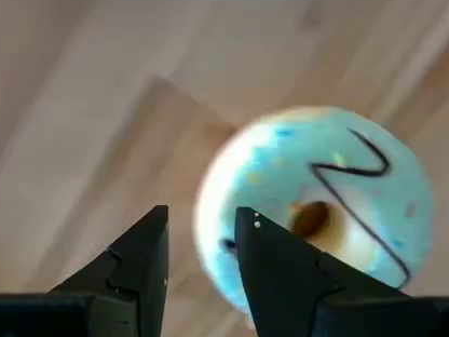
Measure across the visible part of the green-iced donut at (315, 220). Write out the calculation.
Real size ≈ 8.1 cm
Opposite edges: (194, 222), (427, 184)
Apparent size = sqrt((427 - 194)^2 + (222 - 184)^2) = 236 px
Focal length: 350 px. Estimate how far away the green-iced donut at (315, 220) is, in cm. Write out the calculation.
Depth = focal length * real size / apparent size = 350 * 8.1 / 236 = 12.0 cm
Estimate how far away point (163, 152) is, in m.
0.14
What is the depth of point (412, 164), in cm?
11.6
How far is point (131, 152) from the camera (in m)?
0.13
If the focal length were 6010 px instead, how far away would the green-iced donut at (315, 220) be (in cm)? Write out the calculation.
Depth = focal length * real size / apparent size = 6010 * 8.1 / 236 = 206.3 cm
